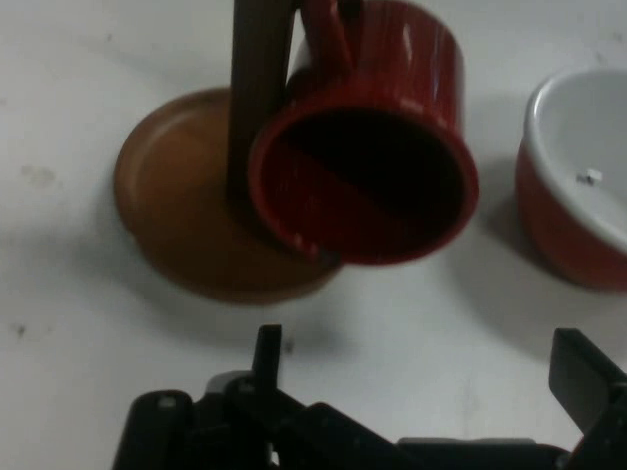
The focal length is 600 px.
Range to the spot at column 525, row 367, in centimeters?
Roughly 33.7 centimeters.
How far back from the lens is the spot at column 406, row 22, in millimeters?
That's 281 millimeters.
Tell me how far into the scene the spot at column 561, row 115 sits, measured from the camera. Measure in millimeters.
Somewhere near 392 millimeters.
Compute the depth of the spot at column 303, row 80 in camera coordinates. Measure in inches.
10.5 inches, roughly.
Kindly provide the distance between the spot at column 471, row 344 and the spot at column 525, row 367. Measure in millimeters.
Around 31 millimeters, point to point.
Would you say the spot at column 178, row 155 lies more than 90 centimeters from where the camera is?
nope
